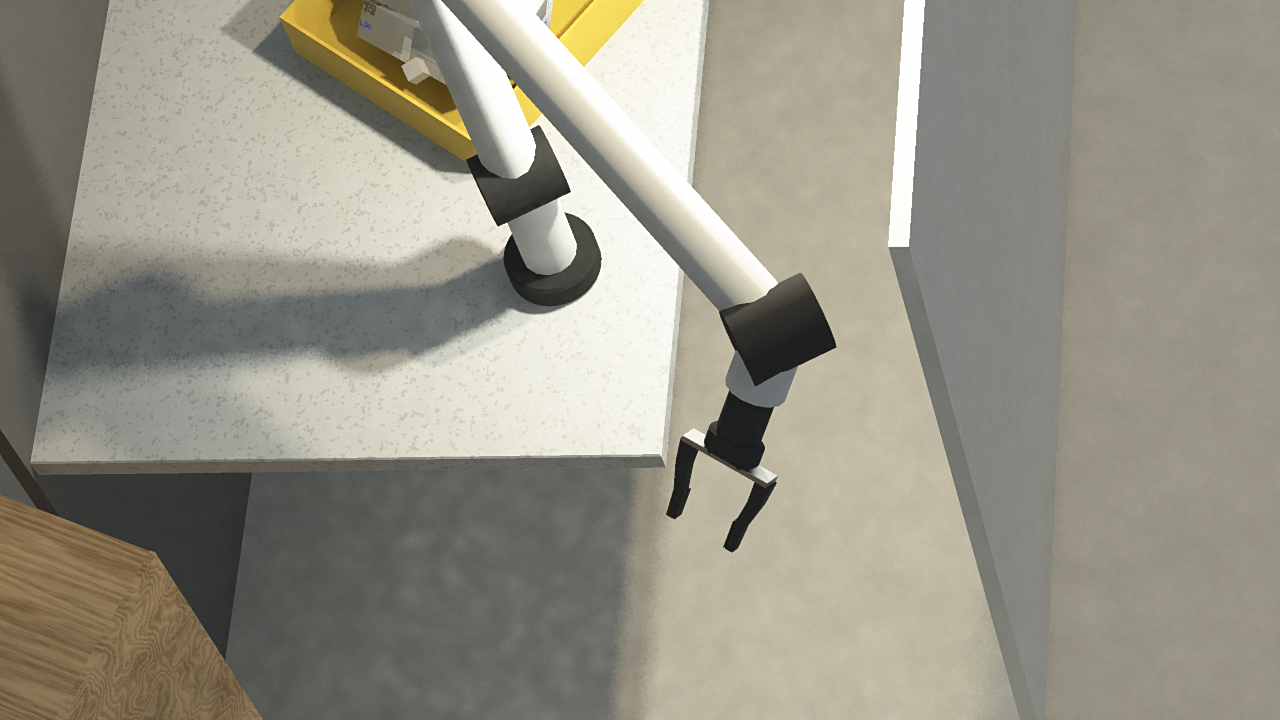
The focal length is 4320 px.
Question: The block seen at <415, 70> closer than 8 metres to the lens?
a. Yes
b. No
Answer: a

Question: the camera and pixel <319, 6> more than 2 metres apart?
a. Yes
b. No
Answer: a

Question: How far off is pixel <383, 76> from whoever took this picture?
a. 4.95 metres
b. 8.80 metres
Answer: a

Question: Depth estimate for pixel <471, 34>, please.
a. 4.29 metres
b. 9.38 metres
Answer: a

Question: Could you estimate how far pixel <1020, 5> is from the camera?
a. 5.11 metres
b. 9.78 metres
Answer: a

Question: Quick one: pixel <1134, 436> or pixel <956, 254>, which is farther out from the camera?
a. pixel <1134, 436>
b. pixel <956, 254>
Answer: a

